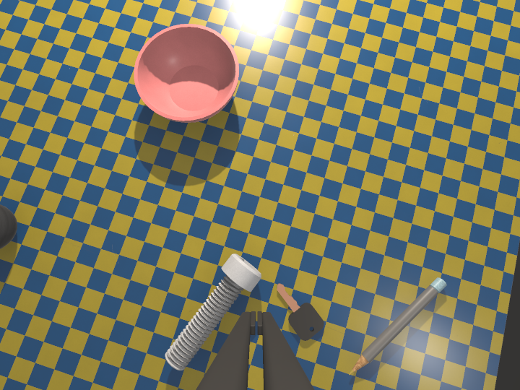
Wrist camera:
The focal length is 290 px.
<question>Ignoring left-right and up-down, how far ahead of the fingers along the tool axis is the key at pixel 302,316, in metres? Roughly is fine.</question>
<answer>Approx. 0.09 m.</answer>
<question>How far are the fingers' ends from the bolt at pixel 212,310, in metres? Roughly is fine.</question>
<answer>Close to 0.08 m.</answer>
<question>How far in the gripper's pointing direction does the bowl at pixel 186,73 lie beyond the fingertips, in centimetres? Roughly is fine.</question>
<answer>Approximately 12 cm.</answer>
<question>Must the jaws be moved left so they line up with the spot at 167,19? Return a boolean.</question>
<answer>true</answer>
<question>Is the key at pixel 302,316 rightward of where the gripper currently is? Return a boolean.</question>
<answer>true</answer>
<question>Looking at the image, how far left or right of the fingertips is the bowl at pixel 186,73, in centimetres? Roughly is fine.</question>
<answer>My estimate is 7 cm left.</answer>
